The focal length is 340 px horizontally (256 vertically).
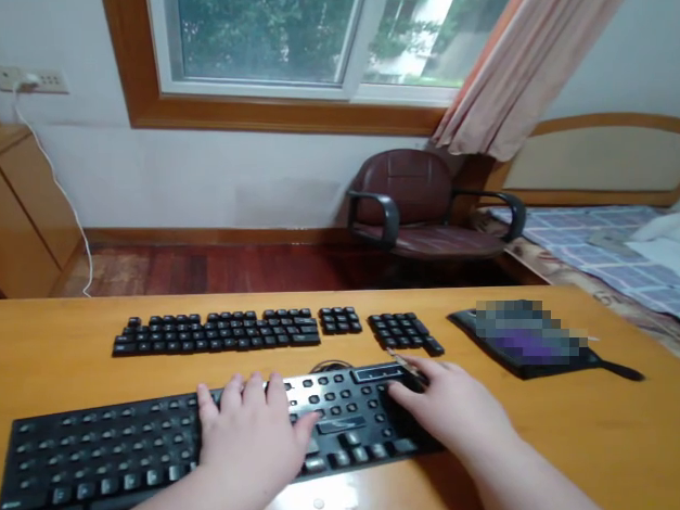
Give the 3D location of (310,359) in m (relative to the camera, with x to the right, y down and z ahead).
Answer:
(-0.036, 0.185, 0.438)

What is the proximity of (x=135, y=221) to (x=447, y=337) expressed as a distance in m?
1.85

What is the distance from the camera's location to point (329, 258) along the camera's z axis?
2.04m

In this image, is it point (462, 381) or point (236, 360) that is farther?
point (236, 360)

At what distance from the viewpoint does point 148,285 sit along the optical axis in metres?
1.42

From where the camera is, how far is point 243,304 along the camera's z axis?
1.622 ft

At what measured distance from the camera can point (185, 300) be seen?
478 mm

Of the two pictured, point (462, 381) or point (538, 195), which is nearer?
point (462, 381)

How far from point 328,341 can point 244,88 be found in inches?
53.84

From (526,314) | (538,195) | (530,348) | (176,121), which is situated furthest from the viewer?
(538,195)

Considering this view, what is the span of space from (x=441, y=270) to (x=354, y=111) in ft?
3.62

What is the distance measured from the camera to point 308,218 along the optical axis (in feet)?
6.29

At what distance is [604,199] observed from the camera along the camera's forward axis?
209.7 cm

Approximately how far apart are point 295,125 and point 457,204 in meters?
0.88

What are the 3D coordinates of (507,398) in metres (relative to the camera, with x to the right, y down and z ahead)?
(0.203, 0.238, 0.454)

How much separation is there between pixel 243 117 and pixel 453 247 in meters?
1.07

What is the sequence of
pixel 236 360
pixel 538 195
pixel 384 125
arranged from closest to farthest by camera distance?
pixel 236 360, pixel 384 125, pixel 538 195

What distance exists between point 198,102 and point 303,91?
40.9 centimetres

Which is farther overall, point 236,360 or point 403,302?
point 403,302

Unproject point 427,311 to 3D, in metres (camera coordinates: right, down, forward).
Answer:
(0.132, 0.121, 0.569)

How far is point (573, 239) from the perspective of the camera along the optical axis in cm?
168.0

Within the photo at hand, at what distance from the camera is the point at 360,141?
67.73 inches

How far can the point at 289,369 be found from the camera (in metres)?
0.42
